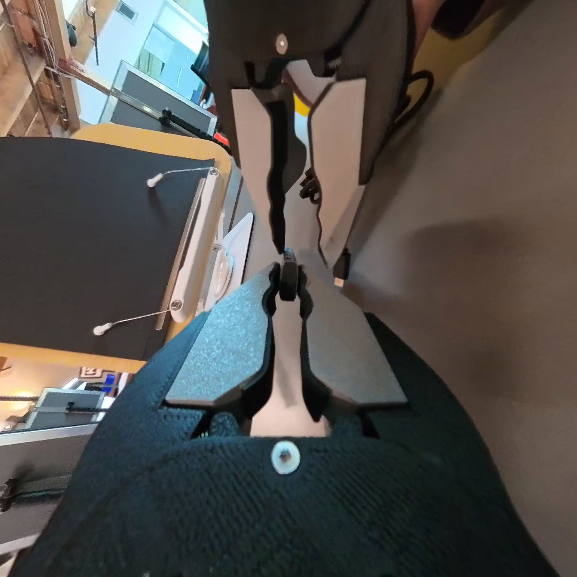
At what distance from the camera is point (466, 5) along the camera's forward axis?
12.5 cm

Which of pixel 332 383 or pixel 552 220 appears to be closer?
pixel 332 383

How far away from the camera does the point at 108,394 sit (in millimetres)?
2703

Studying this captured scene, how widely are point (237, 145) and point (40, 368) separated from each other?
6.129m

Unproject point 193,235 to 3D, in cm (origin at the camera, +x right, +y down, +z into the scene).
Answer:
(-11.7, -6.5, 29.9)

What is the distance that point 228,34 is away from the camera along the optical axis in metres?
0.108

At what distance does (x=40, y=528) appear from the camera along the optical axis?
20.76 inches

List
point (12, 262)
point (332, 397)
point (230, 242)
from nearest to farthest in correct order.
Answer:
1. point (332, 397)
2. point (12, 262)
3. point (230, 242)

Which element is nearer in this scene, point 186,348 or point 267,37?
point 186,348

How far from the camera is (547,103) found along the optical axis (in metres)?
0.117

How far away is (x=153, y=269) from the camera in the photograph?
0.978ft

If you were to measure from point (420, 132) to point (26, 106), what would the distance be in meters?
7.400

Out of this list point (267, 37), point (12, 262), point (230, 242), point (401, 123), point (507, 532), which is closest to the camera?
point (507, 532)

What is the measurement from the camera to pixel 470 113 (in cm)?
14.9

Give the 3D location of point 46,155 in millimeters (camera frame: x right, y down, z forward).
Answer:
(-346, -190, 346)

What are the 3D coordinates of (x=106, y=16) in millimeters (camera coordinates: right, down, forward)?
(-3688, -5494, 4899)

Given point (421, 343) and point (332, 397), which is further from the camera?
point (421, 343)

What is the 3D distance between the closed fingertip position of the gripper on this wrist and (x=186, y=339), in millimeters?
84

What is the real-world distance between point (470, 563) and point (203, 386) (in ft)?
0.204

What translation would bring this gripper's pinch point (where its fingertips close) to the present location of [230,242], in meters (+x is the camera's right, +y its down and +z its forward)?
(-0.117, -0.079, 0.334)

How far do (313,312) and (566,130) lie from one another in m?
0.141

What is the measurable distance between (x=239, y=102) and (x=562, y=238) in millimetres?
161

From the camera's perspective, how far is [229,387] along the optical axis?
67mm

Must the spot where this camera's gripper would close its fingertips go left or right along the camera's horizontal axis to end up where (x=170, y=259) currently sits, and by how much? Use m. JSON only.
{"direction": "left", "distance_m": 0.148}

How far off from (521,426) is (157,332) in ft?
0.988

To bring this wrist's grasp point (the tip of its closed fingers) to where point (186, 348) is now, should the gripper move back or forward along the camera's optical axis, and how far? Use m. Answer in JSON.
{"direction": "back", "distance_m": 0.073}

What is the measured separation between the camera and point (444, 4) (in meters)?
0.126
